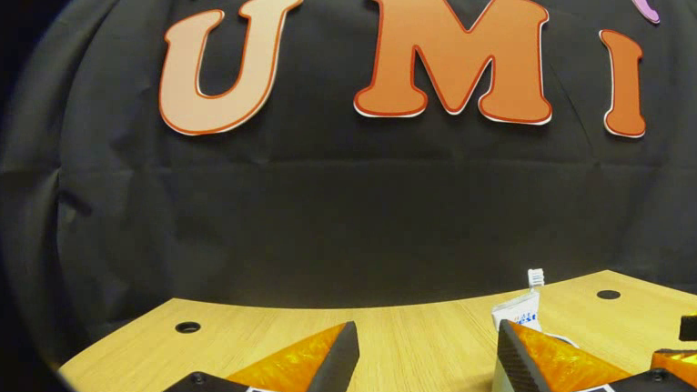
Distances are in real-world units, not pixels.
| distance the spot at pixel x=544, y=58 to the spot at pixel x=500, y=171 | 29.1 cm |
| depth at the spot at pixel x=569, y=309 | 40.2 cm |
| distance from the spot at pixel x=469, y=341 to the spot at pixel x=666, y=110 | 85.7 cm |
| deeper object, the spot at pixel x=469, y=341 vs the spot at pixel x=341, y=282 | The spot at pixel x=341, y=282 |
